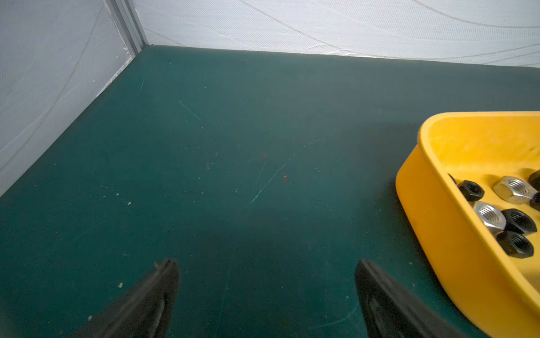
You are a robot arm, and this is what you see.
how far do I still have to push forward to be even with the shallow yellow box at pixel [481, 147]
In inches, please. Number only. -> 4.5
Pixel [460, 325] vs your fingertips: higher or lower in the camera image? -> lower
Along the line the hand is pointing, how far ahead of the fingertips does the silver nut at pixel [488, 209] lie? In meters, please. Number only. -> 0.071
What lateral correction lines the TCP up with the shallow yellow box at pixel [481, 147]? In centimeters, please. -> right 21.7
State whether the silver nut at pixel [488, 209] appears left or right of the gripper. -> right
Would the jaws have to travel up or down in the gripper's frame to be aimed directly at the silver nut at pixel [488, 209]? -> down
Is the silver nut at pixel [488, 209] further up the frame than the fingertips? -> yes
